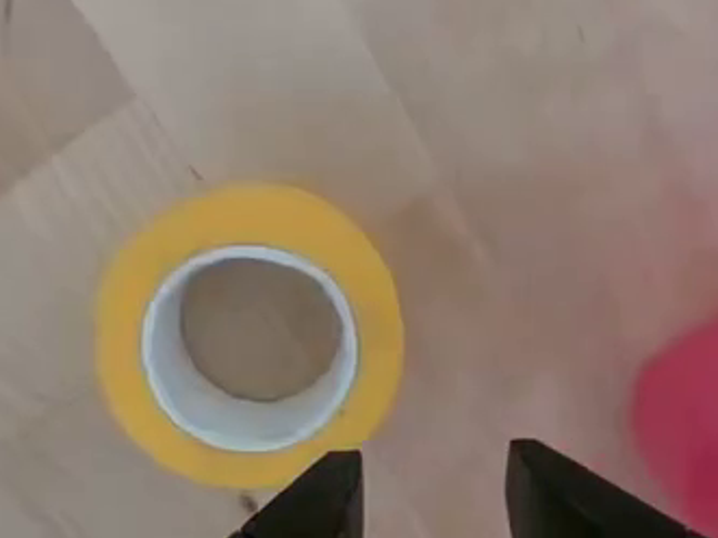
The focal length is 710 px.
Q: How far forward along the gripper's pointing direction does the yellow tape roll at <248, 335> sit relative to the gripper's fingertips? Tell me briefly.
A: 58 millimetres ahead.
Q: The yellow tape roll at <248, 335> right of the gripper? Answer yes or no.
A: No
